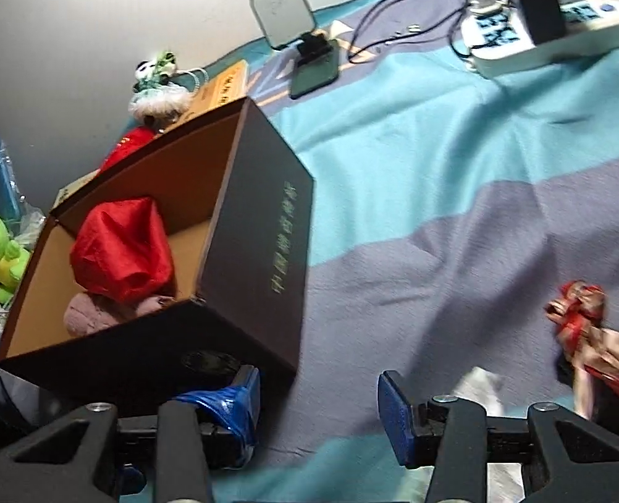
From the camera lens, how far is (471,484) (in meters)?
0.059

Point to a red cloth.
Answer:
[122, 252]

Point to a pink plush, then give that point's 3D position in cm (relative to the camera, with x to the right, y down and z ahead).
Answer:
(91, 314), at (-22.9, 6.4, 44.4)

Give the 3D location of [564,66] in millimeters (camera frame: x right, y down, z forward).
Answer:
(223, -165, 337)

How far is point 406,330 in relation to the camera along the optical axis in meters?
0.299

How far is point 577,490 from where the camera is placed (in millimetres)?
53

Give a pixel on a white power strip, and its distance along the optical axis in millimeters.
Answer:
(550, 52), 339 millimeters

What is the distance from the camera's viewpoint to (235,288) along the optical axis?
28.7 centimetres

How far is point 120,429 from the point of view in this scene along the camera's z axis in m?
0.085

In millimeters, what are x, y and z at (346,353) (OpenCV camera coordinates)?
(26, 71, 316)

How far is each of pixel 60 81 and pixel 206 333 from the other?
682mm

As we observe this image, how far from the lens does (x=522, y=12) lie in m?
0.316

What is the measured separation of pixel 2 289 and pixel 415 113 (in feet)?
2.627

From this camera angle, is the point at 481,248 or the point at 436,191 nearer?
the point at 481,248

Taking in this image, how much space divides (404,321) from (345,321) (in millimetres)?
47

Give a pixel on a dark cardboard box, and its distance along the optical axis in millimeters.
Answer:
[264, 258], 326 millimeters

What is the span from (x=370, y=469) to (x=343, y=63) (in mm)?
473

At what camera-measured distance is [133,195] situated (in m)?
0.485

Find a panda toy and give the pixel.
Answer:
[156,88]

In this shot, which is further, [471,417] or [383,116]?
[383,116]

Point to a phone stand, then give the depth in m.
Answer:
[295, 29], 0.533 m

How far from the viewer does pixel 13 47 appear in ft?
2.112

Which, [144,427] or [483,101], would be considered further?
[483,101]
